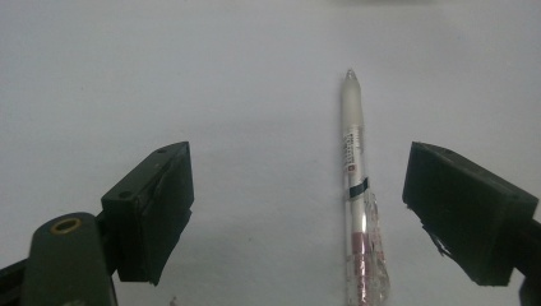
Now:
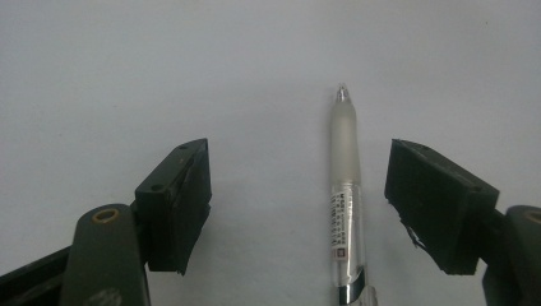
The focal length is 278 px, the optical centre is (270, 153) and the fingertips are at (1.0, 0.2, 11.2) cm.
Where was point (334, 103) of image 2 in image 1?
[344, 80]
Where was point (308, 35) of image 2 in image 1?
[322, 35]
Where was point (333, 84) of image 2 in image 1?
[342, 70]
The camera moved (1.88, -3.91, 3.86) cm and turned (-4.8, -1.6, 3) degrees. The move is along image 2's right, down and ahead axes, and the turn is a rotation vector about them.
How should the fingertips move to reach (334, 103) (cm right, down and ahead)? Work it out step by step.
Match in image 1: (344, 80)
Lens distortion: small
With the camera's turn undone = (344, 80) rotated by (4.8, 1.6, -3) degrees = (350, 50)
Disparity in y = 50 - 103 = -53 px
Pixels from centre = 50 - 153 = -103 px
Depth = (focal length * move down - pixels from centre * move ahead) / disparity = (278 * (-3.91) - (-103) * 3.86) / (-53) = (-1086.98 - (-397.58)) / (-53) = -689.4 / (-53) = 13.0 cm
Right of the camera = (x - centre x) * depth / focal length = (334 - 270) * 13.0 / 278 = 3.0 cm
Down from the camera = (y - centre y) * depth / focal length = (103 - 153) * 13.0 / 278 = -2.3 cm
From the fingertips = (right, down, depth) - fingertips = (3.0, -2.3, 13.0) - (1.0, 0.2, 11.2) = (2.0, -2.5, 1.8) cm
Between the fingers? no
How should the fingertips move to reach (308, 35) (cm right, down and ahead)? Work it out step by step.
Match in image 1: (322, 35)
Lens distortion: small
With the camera's turn undone = (322, 35) rotated by (4.8, 1.6, -3) degrees = (325, 3)
Disparity in y = 3 - 35 = -32 px
Pixels from centre = 3 - 153 = -150 px
Depth = (focal length * move down - pixels from centre * move ahead) / disparity = (278 * (-3.91) - (-150) * 3.86) / (-32) = (-1086.98 - (-579)) / (-32) = -507.98 / (-32) = 15.9 cm
Right of the camera = (x - centre x) * depth / focal length = (308 - 270) * 15.9 / 278 = 2.2 cm
Down from the camera = (y - centre y) * depth / focal length = (35 - 153) * 15.9 / 278 = -6.7 cm
From the fingertips = (right, down, depth) - fingertips = (2.2, -6.7, 15.9) - (1.0, 0.2, 11.2) = (1.2, -6.9, 4.7) cm
Between the fingers? no
